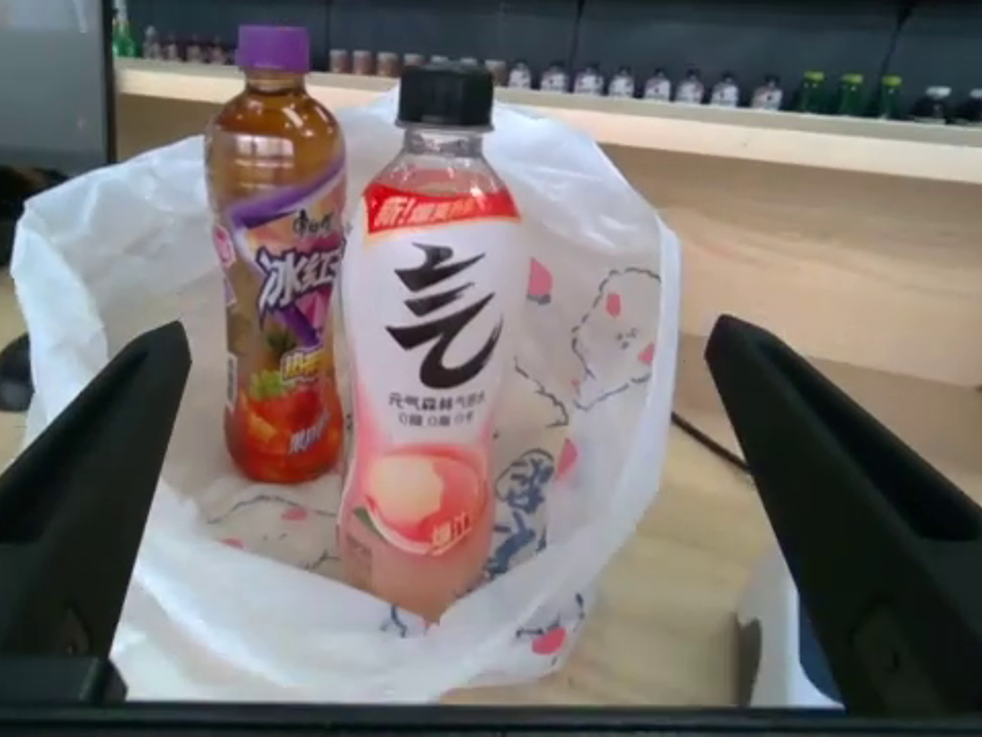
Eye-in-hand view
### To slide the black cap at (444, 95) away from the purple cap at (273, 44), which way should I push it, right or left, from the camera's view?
right

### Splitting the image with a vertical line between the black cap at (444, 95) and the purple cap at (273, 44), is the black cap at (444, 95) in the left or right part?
right

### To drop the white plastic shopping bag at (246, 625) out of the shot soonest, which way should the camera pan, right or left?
right

